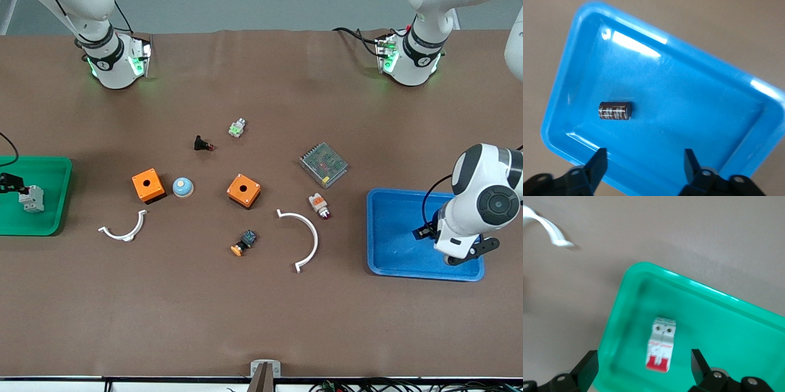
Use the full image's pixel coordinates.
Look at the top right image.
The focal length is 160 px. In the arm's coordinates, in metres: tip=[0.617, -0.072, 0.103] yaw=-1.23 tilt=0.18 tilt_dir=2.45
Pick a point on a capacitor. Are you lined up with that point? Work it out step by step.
Capacitor: pixel (615, 111)
Spot straight below the gripper: (658, 125)
Error right in the image ~ -0.061 m
Error up in the image ~ 0.032 m
Image right, in the arm's axes = (cos(yaw), sin(yaw)) = (cos(-1.23), sin(-1.23)) = (0.334, -0.942)
Image up, in the arm's axes = (-sin(yaw), cos(yaw)) = (0.942, 0.334)
Move = error right * image right + error up * image up = -0.061 * (0.334, -0.942) + 0.032 * (0.942, 0.334) = (0.010, 0.068) m
New position = tip + move = (0.617, -0.072) + (0.010, 0.068) = (0.627, -0.004) m
Length of the move = sqrt(0.010**2 + 0.068**2) = 0.069 m
Lined up (within 0.02 m)? 0.069 >= 0.02, so no
